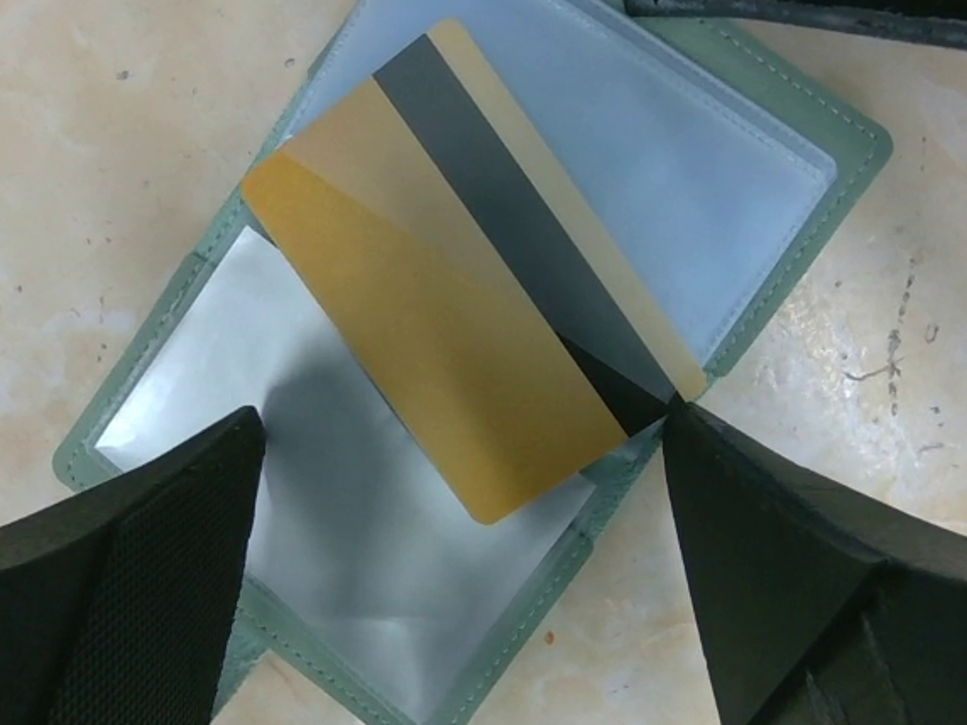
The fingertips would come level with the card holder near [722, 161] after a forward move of 1.6 inches.
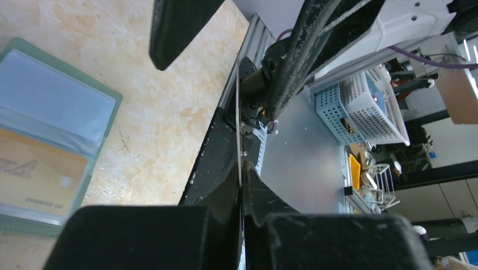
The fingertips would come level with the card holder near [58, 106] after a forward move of 3.4 inches.
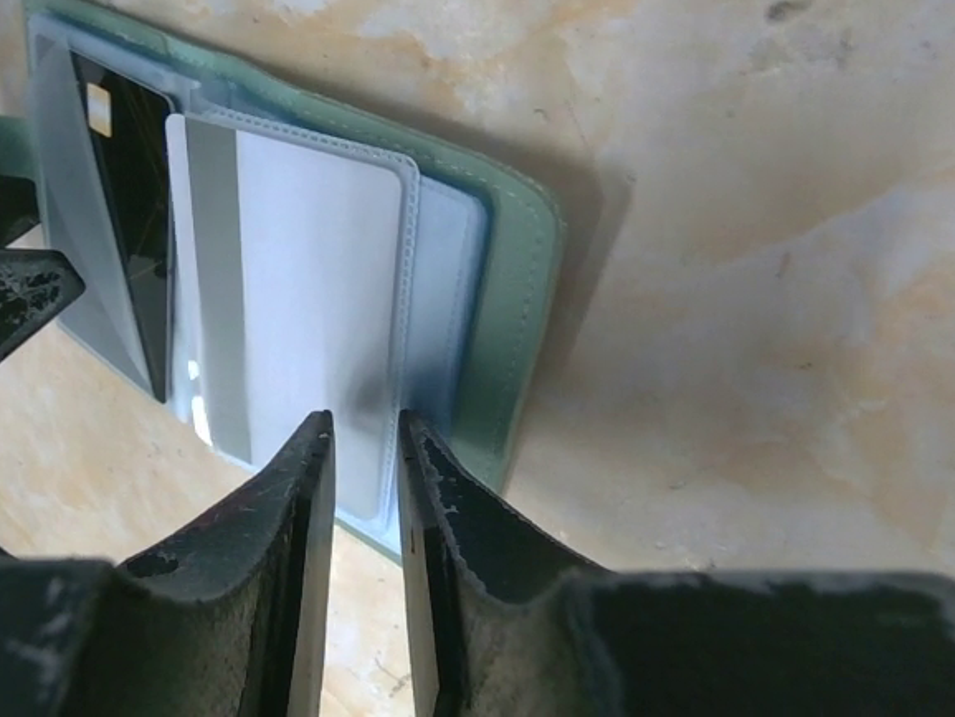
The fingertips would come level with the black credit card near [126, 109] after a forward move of 2.5 inches.
